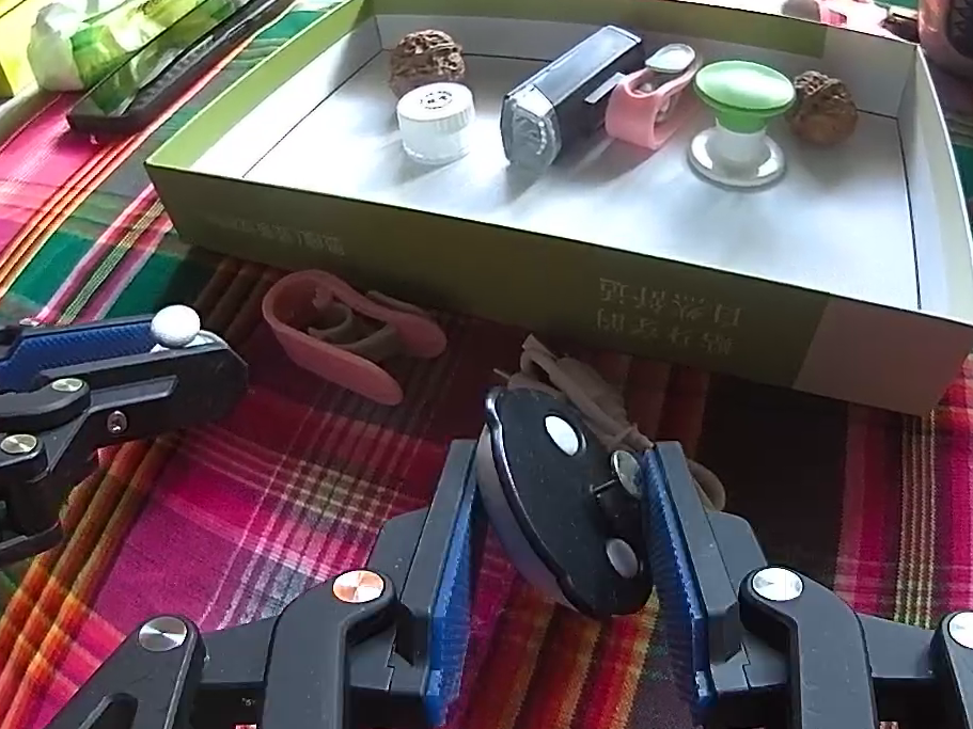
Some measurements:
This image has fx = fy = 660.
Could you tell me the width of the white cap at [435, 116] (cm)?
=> About 2.6 centimetres, judging by the image.
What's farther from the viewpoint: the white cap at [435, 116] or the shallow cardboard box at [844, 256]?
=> Looks like the white cap.
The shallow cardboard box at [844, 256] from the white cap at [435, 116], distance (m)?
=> I get 0.140 metres.
